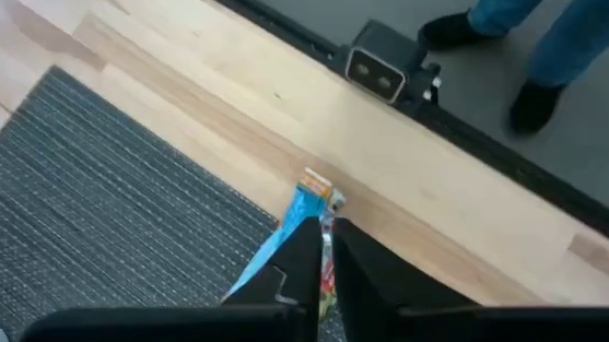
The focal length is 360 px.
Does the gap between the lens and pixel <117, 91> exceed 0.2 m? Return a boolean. true
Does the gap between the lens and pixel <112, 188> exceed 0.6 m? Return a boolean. false
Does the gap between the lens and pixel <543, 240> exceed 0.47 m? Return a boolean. false
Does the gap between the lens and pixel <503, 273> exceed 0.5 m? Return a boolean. false
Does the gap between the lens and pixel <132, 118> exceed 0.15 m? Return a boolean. true
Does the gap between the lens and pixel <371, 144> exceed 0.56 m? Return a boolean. false
